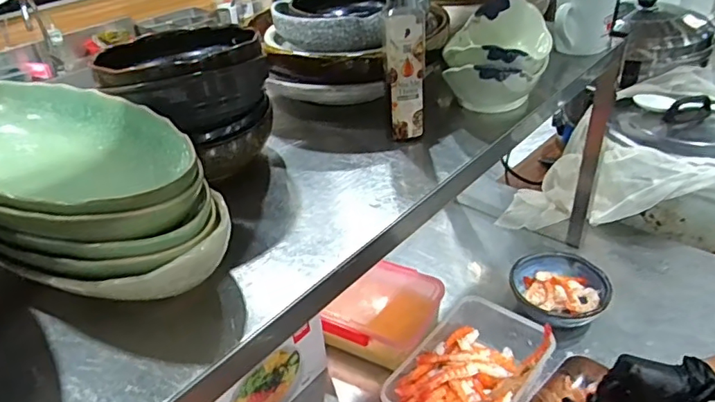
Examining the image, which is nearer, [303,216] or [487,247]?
[303,216]

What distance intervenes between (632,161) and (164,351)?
3.055 feet

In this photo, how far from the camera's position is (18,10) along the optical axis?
188.0 cm

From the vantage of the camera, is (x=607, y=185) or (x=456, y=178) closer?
(x=456, y=178)

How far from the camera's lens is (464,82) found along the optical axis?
593 mm

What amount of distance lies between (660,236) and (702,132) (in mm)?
233

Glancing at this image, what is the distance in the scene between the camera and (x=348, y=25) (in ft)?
1.995

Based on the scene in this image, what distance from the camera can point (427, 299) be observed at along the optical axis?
2.930 ft

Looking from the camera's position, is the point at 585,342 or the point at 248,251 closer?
the point at 248,251

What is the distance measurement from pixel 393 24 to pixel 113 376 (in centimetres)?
39.5

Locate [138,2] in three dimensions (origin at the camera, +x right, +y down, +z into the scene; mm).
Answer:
(-927, -842, 2242)

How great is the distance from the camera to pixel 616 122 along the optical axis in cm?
117.0

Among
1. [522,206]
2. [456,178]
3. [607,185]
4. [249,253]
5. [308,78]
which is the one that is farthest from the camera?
[522,206]

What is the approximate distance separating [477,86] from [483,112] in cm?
5.2

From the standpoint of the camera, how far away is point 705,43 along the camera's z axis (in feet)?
3.731

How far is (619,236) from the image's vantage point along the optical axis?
3.495 feet

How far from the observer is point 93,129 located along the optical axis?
18.31 inches

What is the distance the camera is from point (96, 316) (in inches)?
16.04

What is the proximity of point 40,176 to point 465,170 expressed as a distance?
0.386 m

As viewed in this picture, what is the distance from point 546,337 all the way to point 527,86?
38.4 centimetres

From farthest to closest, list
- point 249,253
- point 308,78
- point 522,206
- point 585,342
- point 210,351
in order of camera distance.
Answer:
1. point 522,206
2. point 585,342
3. point 308,78
4. point 249,253
5. point 210,351

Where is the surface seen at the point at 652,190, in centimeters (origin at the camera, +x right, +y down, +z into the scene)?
(55.1, -2.0, 98.5)

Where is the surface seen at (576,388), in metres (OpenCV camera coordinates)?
(0.326, 0.278, 0.785)
